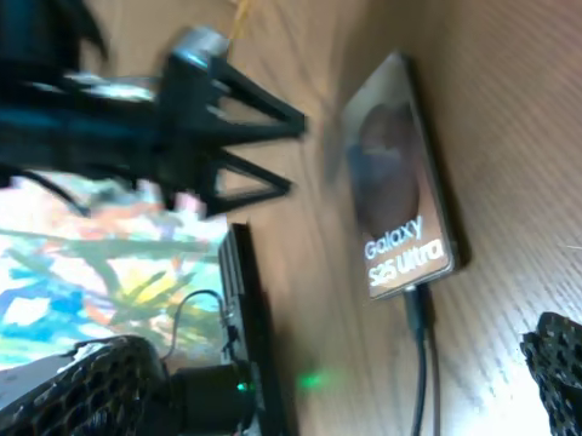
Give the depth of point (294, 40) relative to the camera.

approx. 45.6 cm

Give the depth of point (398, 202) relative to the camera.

approx. 24.5 cm

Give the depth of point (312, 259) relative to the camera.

approx. 35.5 cm

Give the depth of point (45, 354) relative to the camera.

approx. 136.0 cm

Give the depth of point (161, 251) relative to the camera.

approx. 110.5 cm

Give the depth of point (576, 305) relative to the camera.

approx. 15.5 cm

